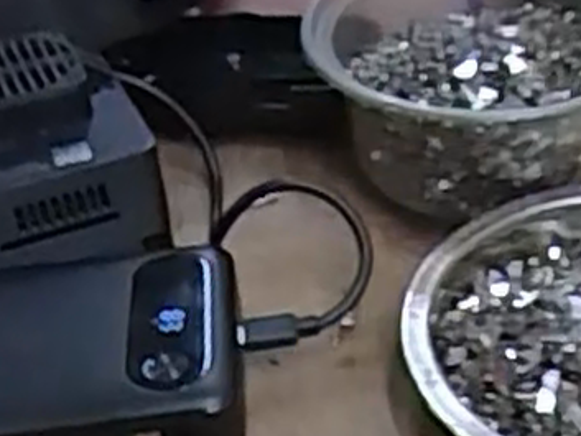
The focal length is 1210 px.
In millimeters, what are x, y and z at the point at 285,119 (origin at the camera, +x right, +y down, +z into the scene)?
(-1, -37, 452)

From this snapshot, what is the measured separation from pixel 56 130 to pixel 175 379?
0.104 m

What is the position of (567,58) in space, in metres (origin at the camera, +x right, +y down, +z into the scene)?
(0.091, -0.053, 0.393)

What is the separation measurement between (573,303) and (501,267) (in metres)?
0.045

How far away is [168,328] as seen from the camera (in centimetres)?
34.2

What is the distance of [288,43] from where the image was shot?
489 mm

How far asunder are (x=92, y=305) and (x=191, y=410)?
5.6 centimetres

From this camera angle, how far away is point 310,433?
337mm

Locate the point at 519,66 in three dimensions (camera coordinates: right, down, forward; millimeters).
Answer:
(73, -48, 381)

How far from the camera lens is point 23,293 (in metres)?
0.367

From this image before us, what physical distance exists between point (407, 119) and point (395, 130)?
1.1 centimetres

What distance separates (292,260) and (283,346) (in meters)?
0.063

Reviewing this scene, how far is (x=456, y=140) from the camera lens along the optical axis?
14.26 inches

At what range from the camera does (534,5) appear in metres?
0.423

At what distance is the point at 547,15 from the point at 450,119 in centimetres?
8.4

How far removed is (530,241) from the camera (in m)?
0.371

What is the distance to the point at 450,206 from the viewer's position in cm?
38.7

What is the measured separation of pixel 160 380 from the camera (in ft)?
1.066
